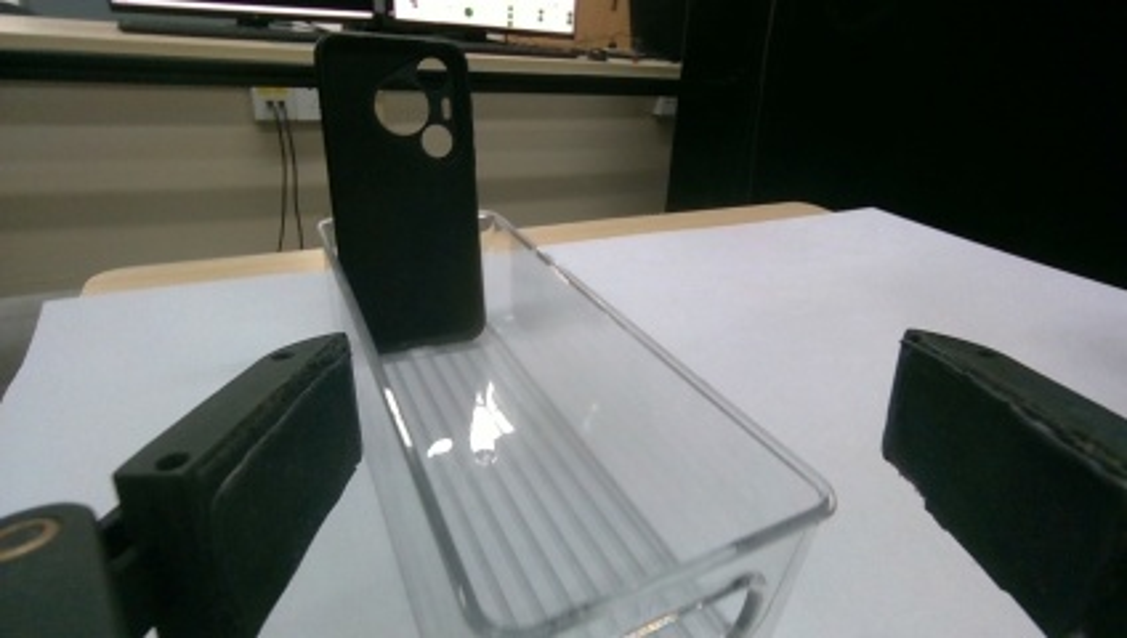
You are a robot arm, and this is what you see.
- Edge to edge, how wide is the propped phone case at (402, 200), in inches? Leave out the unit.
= 3.1
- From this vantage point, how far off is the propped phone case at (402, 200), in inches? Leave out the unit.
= 12.3
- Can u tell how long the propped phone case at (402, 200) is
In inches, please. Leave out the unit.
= 6.5
